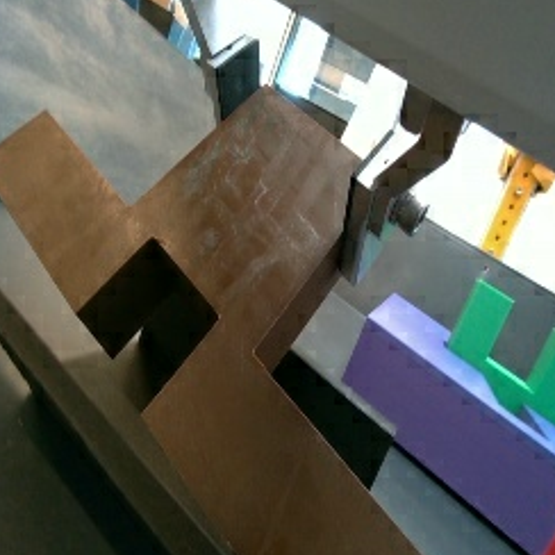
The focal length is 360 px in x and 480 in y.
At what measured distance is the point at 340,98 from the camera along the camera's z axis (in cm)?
404.1

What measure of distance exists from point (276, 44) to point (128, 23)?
9.665ft

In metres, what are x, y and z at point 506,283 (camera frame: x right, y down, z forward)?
(0.325, 0.006, 0.503)

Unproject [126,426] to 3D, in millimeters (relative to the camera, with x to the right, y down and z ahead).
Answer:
(-57, 42, 132)

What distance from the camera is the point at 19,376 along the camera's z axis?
136 millimetres

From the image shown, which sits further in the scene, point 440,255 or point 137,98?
point 440,255

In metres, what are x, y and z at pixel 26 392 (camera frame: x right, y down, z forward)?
(-0.095, 0.033, 0.132)

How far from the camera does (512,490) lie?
0.734 feet

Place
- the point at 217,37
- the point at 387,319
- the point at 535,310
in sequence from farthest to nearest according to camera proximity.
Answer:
1. the point at 535,310
2. the point at 387,319
3. the point at 217,37

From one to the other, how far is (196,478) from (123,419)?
0.06m

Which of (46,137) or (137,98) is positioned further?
(137,98)

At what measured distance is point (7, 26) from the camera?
26.9cm

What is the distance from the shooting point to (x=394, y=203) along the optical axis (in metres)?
0.10

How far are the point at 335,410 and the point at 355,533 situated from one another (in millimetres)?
61

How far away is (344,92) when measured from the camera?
403.5 cm

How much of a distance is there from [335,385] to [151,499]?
0.269 feet

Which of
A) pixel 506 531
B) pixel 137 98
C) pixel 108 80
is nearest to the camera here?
pixel 506 531

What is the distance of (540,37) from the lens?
0.05 meters

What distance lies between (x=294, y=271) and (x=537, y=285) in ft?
1.71

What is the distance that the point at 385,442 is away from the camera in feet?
0.44

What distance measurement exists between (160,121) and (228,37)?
0.32 metres

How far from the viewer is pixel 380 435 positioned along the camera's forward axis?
0.13 m

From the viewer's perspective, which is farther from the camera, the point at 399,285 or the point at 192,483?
the point at 399,285
